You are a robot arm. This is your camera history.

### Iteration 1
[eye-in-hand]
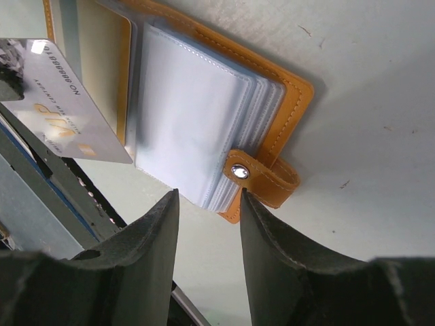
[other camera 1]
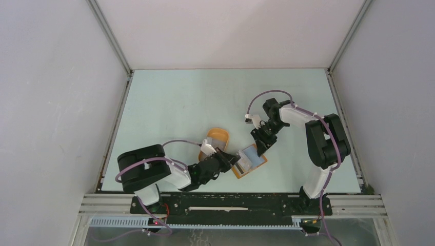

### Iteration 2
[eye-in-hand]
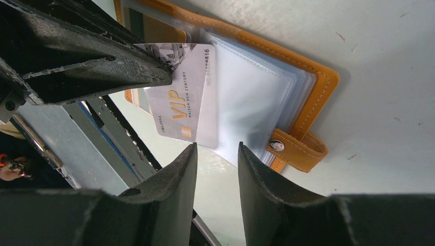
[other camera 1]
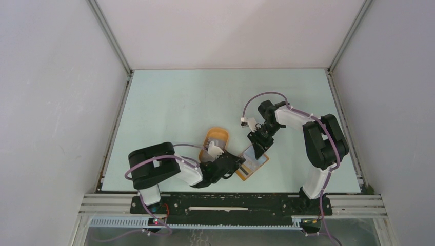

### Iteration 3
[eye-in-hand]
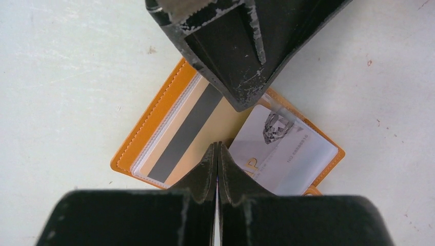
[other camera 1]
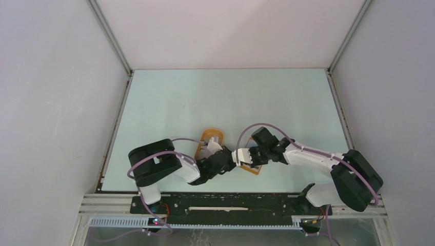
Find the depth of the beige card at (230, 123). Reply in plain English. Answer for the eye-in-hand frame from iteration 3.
Roughly 151 mm from the viewpoint.
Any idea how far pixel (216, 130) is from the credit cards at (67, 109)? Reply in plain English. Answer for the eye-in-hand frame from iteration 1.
I get 70 mm.
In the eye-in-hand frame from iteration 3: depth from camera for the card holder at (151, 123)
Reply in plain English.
143 mm from the camera.
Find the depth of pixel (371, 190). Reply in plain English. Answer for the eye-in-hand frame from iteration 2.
It's 135 mm away.
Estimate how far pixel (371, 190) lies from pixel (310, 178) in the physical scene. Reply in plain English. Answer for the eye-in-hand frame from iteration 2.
Straight line: 36 mm.
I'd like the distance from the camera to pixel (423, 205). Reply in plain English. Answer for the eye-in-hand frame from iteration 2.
Its depth is about 32 mm.
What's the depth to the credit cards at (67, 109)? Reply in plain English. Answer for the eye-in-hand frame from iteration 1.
Maybe 135 mm.
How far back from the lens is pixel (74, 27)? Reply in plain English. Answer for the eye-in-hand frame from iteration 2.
Estimated at 111 mm.
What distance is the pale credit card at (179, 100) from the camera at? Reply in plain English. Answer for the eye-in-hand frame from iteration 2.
The pale credit card at (179, 100) sits about 158 mm away.
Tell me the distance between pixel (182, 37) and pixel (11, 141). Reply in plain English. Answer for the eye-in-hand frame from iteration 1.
Somewhere around 269 mm.
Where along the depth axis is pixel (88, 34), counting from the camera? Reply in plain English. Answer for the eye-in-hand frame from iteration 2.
Around 114 mm.
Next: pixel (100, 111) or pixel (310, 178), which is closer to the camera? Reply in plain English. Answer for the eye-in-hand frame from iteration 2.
Pixel (310, 178) is in front.
